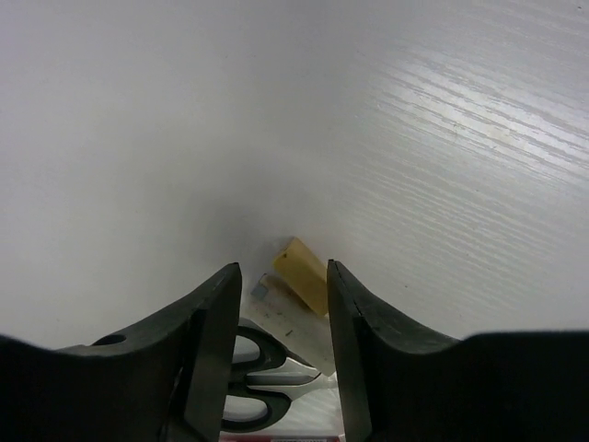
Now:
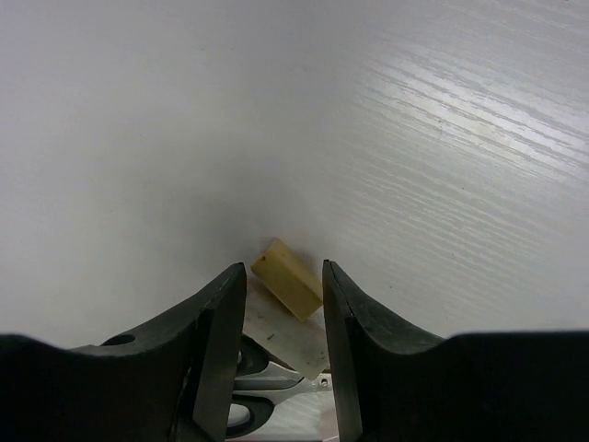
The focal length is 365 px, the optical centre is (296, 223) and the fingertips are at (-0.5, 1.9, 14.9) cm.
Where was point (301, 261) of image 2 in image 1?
[319, 259]
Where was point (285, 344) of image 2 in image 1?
[303, 340]
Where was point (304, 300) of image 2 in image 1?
[322, 297]
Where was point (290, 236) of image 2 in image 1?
[307, 235]
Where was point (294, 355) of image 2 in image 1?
[312, 351]
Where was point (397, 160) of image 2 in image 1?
[412, 163]
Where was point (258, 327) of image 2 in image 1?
[276, 323]
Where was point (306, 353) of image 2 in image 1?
[323, 349]
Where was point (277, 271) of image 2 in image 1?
[297, 268]
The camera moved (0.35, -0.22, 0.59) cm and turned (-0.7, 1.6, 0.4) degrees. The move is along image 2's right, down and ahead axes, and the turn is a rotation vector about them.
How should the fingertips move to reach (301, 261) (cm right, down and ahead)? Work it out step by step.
Same point in image 1: (319, 259)
Lens distortion: small
Corrected for the turn = (319, 259) rotated by (0.7, -1.6, -0.4) degrees = (309, 254)
Disparity in x = 309 - 301 = 8 px, too small to triangulate
Estimated depth ≈ 16.5 cm
Right of the camera = (x - centre x) × depth / focal length = (301 - 296) × 16.5 / 365 = 0.2 cm
Down from the camera = (y - centre y) × depth / focal length = (261 - 223) × 16.5 / 365 = 1.7 cm
From the fingertips = (right, down, depth) - fingertips = (0.2, 1.7, 16.5) - (-0.5, 1.9, 14.9) = (0.7, -0.2, 1.6) cm
Between the fingers? maybe
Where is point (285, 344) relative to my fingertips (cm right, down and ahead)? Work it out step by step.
Same point in image 1: (303, 340)
Lens distortion: small
Corrected for the turn = (303, 340) rotated by (0.7, -1.6, -0.4) degrees = (294, 335)
Disparity in x = 294 - 285 = 9 px, too small to triangulate
Estimated depth ≈ 16.3 cm
Right of the camera = (x - centre x) × depth / focal length = (285 - 296) × 16.3 / 365 = -0.5 cm
Down from the camera = (y - centre y) × depth / focal length = (344 - 223) × 16.3 / 365 = 5.4 cm
From the fingertips = (right, down, depth) - fingertips = (-0.5, 5.4, 16.3) - (-0.5, 1.9, 14.9) = (0.0, 3.5, 1.4) cm
Between the fingers? no
